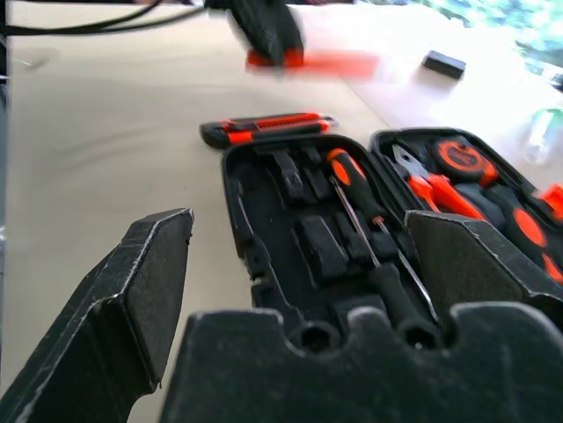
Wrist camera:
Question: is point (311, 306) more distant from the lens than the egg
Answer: Not found.

Question: Is point (430, 129) farther from the camera than point (464, 280), or is it the other way around?
Answer: point (430, 129)

Question: How far into the scene is the orange-black utility knife, counting from the camera, in centimeters? Leave out the unit.
Answer: 35.2

